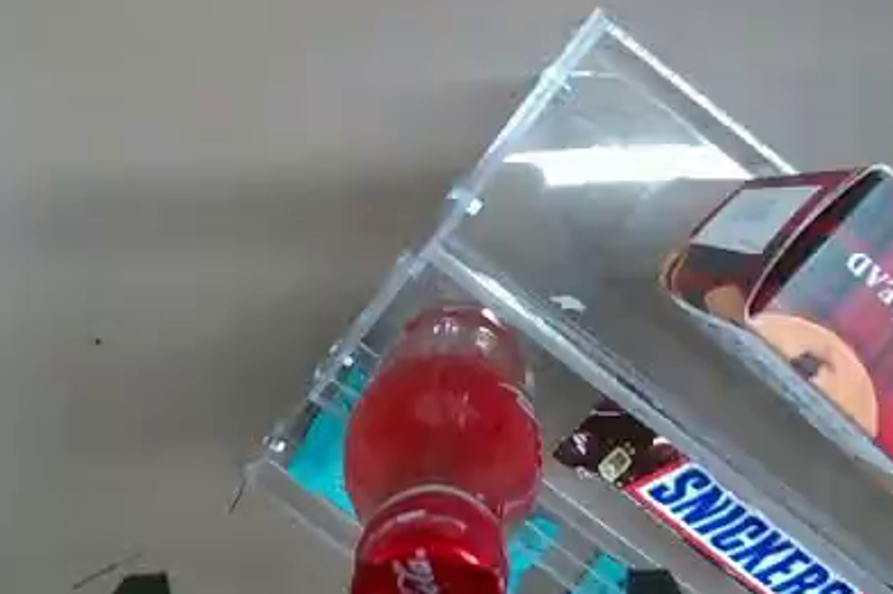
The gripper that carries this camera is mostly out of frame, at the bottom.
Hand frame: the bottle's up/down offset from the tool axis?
Up 12 mm.
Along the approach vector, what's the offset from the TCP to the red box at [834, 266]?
22 mm.
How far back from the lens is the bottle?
193 mm.
